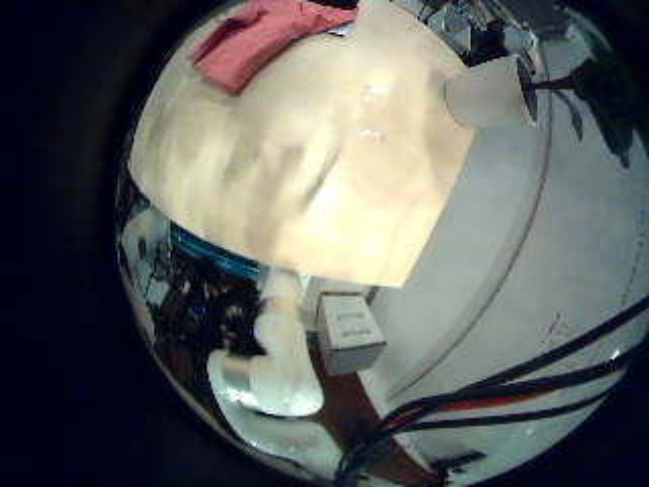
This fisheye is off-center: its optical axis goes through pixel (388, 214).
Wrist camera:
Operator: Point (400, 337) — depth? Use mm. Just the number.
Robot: 880
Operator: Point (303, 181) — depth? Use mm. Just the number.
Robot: 264
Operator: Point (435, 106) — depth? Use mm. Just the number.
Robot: 338
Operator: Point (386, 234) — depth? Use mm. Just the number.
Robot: 384
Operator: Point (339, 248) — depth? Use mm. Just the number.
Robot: 338
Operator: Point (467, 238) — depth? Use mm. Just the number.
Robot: 775
